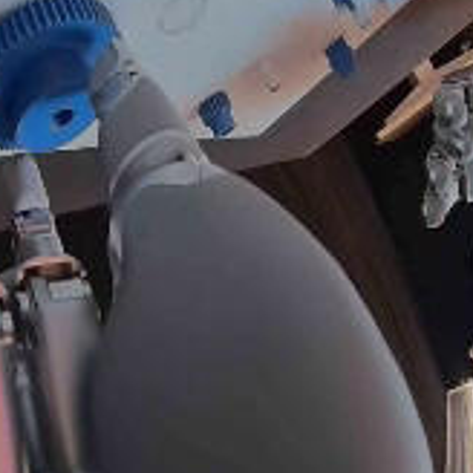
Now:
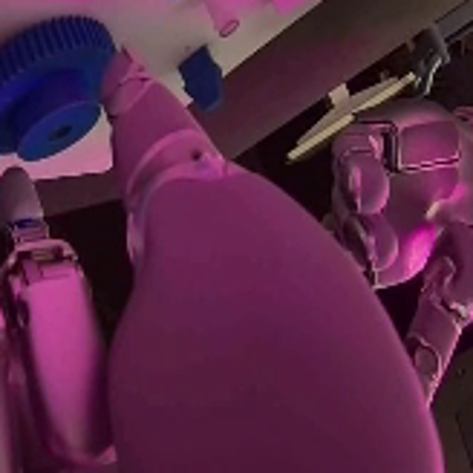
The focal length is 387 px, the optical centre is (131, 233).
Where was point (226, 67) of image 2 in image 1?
[353, 49]
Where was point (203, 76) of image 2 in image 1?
[343, 56]
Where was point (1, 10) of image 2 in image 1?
[265, 18]
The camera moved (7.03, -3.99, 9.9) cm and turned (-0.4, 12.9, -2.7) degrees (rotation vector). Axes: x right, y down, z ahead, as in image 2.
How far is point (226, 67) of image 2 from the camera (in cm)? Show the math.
In image 1: (353, 49)
Lens distortion: too large to triangulate
Estimated depth ≈ 23.6 cm
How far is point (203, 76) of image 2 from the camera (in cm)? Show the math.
In image 1: (343, 56)
Lens distortion: too large to triangulate
Estimated depth ≈ 19.0 cm
